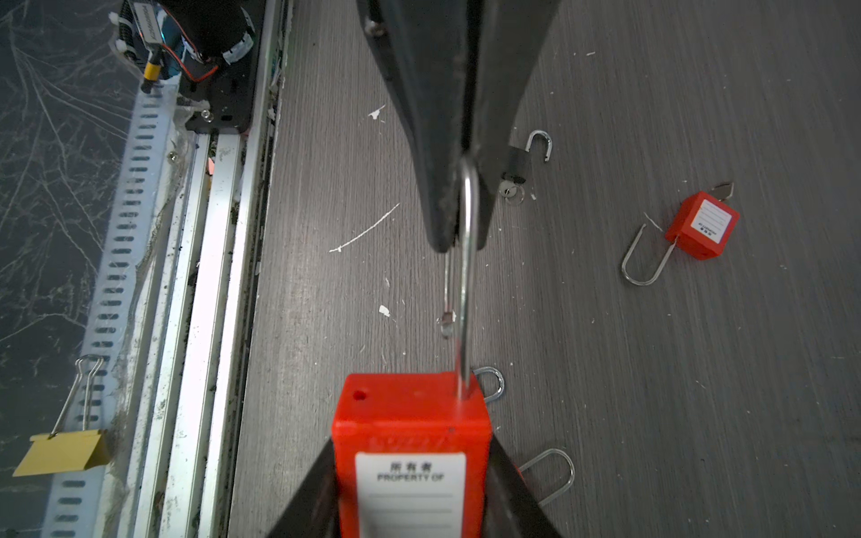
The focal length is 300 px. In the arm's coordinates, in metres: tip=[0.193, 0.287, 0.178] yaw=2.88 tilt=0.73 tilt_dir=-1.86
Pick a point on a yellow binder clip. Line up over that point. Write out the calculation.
Yellow binder clip: at (61, 452)
Spot straight below the gripper: (407, 443)
Error right in the image ≈ -0.259 m
Error up in the image ≈ -0.038 m
Image right, in the arm's axes = (cos(yaw), sin(yaw)) = (cos(2.88), sin(2.88)) = (-0.966, 0.259)
Image up, in the arm's axes = (-sin(yaw), cos(yaw)) = (-0.259, -0.966)
Move = error right × image right + error up × image up = -0.259 × (-0.966, 0.259) + (-0.038) × (-0.259, -0.966) = (0.260, -0.030) m
New position = tip + move = (0.193, 0.287) + (0.260, -0.030) = (0.453, 0.257) m
Length of the move = √(0.260² + (-0.030)²) = 0.262 m
Lined up before the move (within 0.02 m)? 0.262 ≥ 0.02, so no
